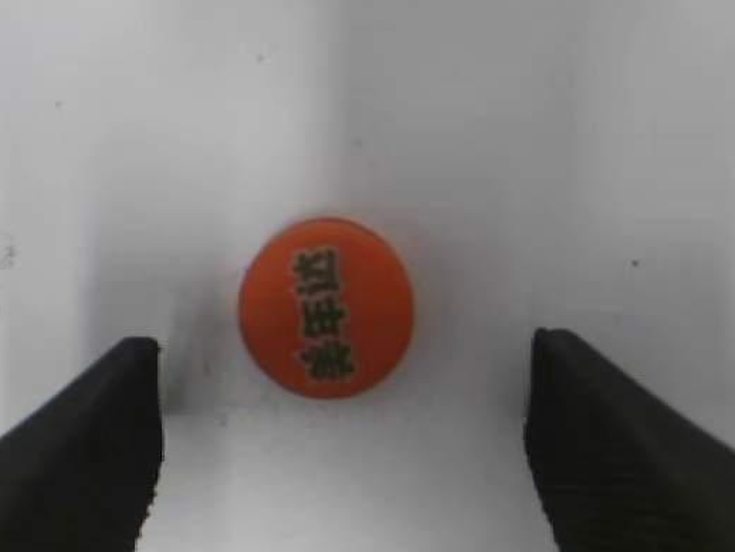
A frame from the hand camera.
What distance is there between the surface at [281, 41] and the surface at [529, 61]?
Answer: 4.0 cm
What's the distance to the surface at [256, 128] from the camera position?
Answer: 11.3 cm
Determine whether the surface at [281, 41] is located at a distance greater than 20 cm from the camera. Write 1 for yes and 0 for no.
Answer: 0
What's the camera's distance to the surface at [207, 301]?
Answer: 11.8 cm
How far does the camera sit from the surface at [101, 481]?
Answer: 9.5 cm
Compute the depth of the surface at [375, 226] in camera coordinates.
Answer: 11.5 cm
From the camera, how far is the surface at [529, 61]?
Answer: 11.0 cm
